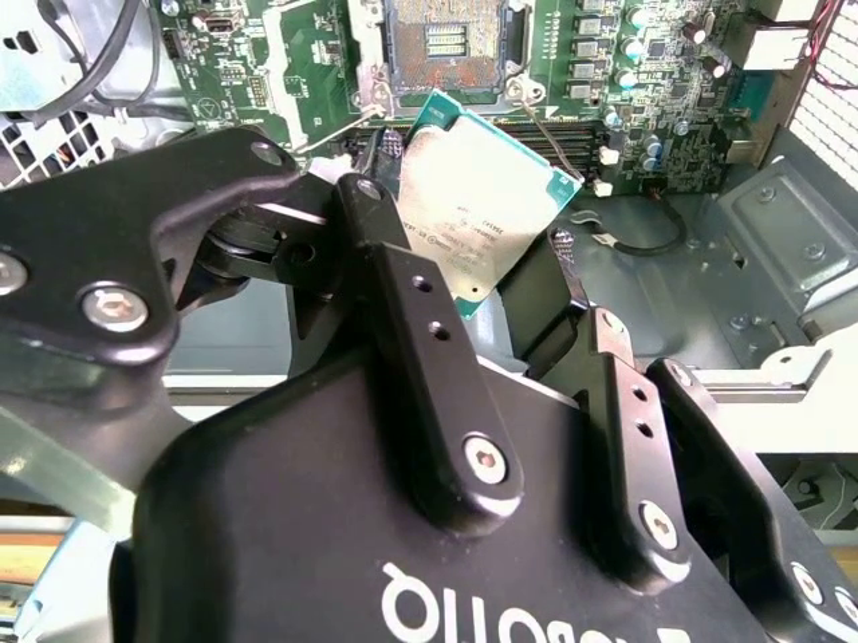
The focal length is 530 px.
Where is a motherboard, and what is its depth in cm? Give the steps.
Location: (633, 83)
Endpoints: (187, 97), (764, 97)
Apparent span = 764 - 187 = 577 px
Real span ≈ 30.5 cm
Distance = focal length × real span / apparent span = 530 × 30.5 / 577 = 28.0 cm
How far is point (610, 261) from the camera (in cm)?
28.5
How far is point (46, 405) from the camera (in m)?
0.060
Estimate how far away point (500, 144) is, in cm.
13.7
